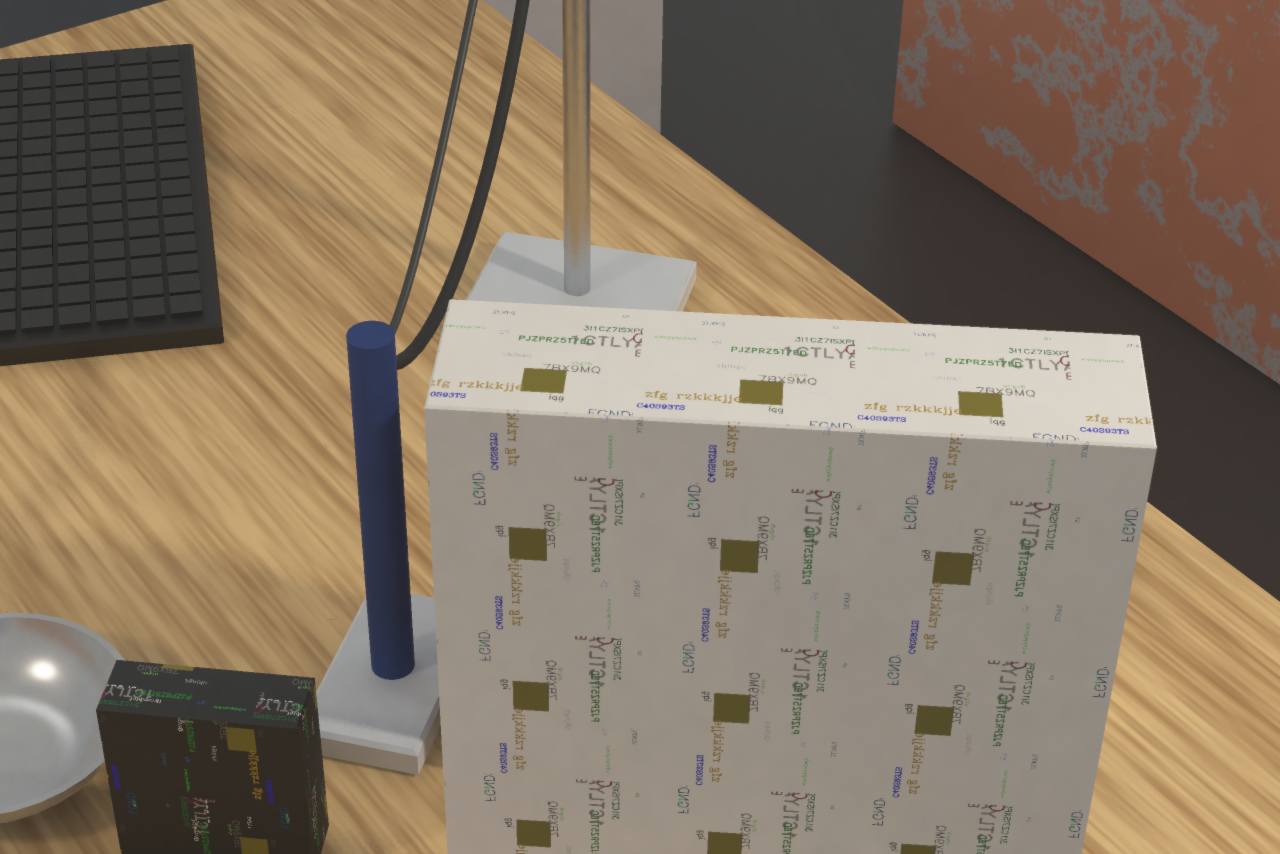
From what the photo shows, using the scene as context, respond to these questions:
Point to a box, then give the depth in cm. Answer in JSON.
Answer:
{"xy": [213, 760], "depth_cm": 94.4}

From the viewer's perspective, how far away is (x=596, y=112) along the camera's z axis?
4.775 feet

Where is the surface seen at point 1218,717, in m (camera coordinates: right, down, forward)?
(0.253, 0.127, 1.059)

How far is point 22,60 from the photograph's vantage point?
4.814ft

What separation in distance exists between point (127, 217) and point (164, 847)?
1.522 feet

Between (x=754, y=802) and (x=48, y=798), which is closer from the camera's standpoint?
(x=754, y=802)

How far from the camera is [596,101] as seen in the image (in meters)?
1.465

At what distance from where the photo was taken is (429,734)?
1030 mm

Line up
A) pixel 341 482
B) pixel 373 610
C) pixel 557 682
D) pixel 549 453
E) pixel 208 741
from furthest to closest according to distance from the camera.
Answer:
pixel 341 482, pixel 373 610, pixel 208 741, pixel 557 682, pixel 549 453

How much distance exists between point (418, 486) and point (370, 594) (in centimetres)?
16.0

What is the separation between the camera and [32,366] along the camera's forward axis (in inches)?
49.14

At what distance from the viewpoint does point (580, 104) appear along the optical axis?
120.7 cm

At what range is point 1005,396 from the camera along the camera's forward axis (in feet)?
2.400

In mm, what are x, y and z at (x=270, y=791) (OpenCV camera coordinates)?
(-145, 143, 951)

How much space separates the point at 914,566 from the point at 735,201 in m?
0.655

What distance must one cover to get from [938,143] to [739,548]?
1995 millimetres

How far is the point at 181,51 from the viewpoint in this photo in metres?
1.478

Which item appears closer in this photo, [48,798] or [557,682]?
[557,682]
